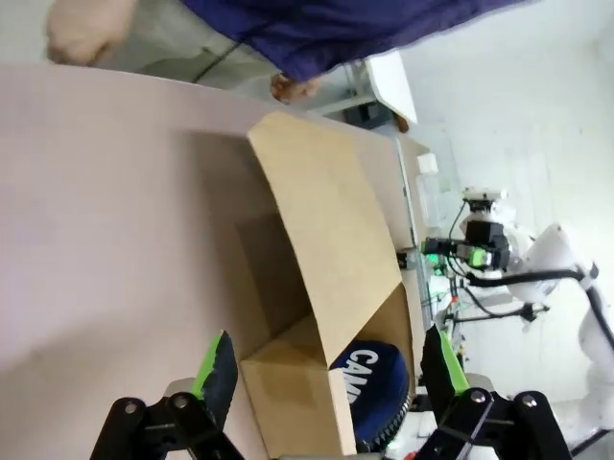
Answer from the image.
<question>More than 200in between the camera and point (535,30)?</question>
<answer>No</answer>
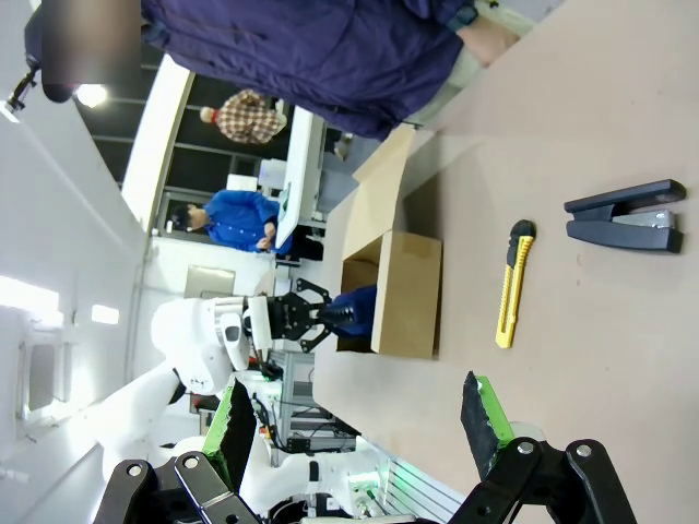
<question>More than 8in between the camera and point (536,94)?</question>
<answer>Yes</answer>
